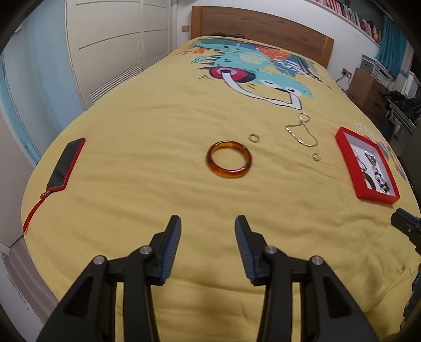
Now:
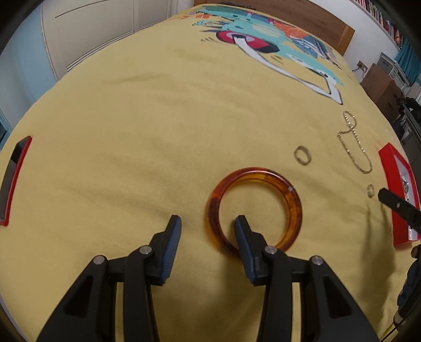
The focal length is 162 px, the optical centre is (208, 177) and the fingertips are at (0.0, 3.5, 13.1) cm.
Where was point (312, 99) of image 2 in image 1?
[269, 109]
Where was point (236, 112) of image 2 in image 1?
[217, 121]
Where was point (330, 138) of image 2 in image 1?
[278, 129]
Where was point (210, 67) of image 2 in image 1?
[204, 99]
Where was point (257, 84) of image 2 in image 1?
[231, 106]
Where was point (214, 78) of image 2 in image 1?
[206, 106]
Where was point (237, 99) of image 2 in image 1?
[218, 116]
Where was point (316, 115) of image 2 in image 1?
[270, 118]
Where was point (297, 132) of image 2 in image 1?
[252, 127]
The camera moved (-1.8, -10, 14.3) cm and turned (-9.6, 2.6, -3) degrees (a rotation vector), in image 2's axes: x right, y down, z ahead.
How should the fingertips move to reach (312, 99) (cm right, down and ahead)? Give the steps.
In image 1: (269, 109)
Lens distortion: too large to triangulate
Depth by eye ≈ 20.8 cm
Right of the camera ≈ 17.8 cm
Down from the camera ≈ -13.3 cm
From the fingertips = (right, down, depth) − fingertips = (17.8, -13.3, 20.8) − (0.0, 3.5, 13.1) = (17.8, -16.8, 7.7) cm
Is that point where the fingertips would close? no
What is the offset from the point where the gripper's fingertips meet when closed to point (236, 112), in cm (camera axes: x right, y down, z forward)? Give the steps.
In image 1: (217, 121)
Lens distortion: small
With the camera's turn undone = (217, 121) rotated by (9.6, -2.6, 3) degrees = (214, 89)
Shift in y = 89 − 112 = -23 px
Pixels from centre = 89 − 177 = -88 px
Depth = (focal length × move down − pixels from centre × move ahead) / shift = (162 × (-10) − (-88) × 14.3) / (-23) = (-1620 − (-1258.4)) / (-23) = -361.6 / (-23) = 15.7 cm
Right of the camera ≈ 3.0 cm
Down from the camera ≈ -6.7 cm
From the fingertips = (right, down, depth) − fingertips = (3.0, -6.7, 15.7) − (0.0, 3.5, 13.1) = (3.0, -10.2, 2.6) cm
Is that point where the fingertips would close? no
